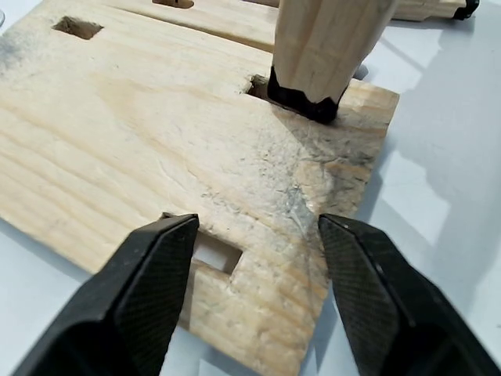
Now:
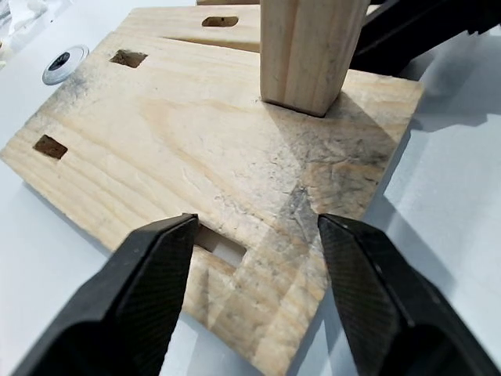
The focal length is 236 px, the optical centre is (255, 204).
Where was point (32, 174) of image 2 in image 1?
out of view
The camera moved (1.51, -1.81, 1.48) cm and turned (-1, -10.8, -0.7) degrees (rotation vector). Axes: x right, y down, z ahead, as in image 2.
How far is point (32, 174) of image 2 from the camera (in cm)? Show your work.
Match in image 1: out of view, so can't triangulate
Depth ~ 15.4 cm
